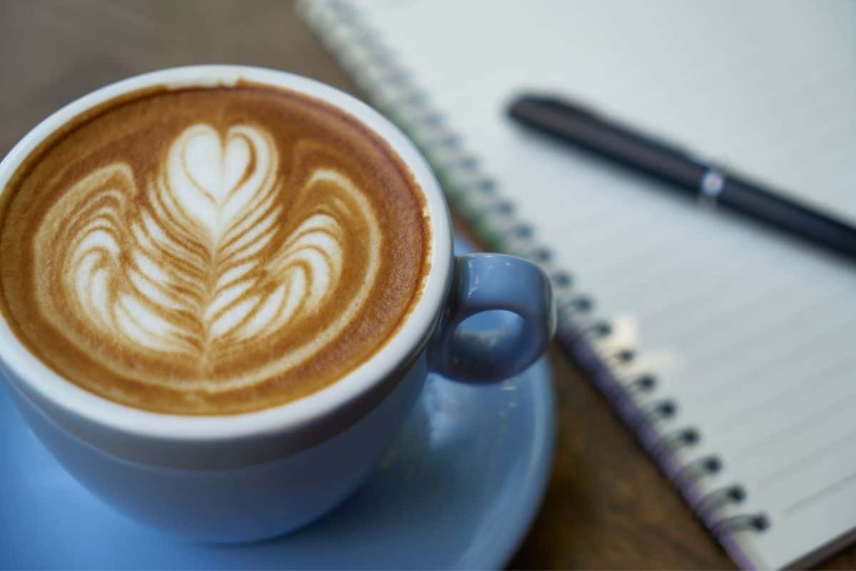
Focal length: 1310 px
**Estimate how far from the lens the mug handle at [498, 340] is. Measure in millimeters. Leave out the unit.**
278

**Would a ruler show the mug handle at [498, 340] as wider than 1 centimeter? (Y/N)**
Y

